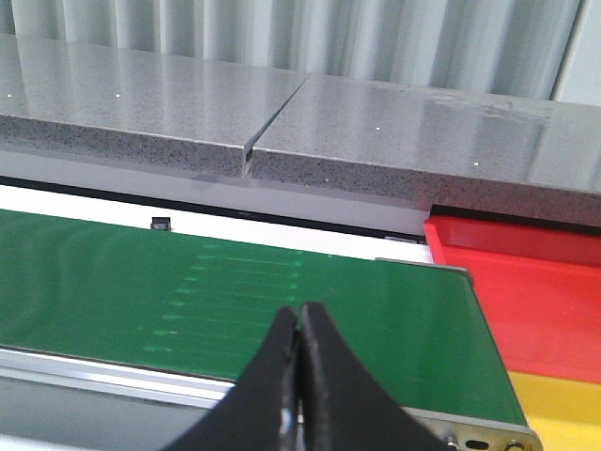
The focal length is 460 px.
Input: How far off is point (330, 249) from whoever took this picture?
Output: Depth: 52.5 centimetres.
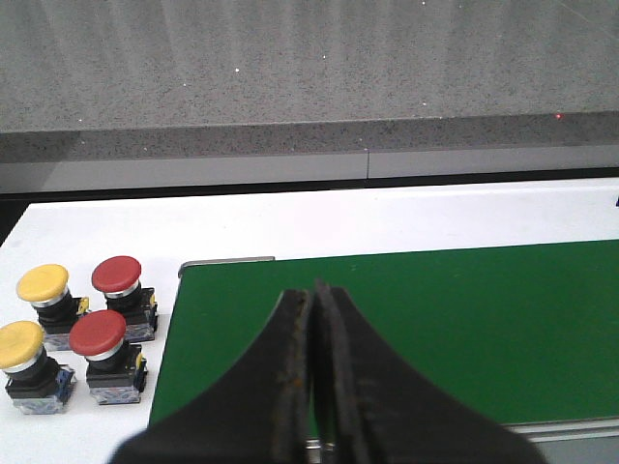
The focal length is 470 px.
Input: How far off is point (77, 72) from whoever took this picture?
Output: Depth: 64.8 centimetres.
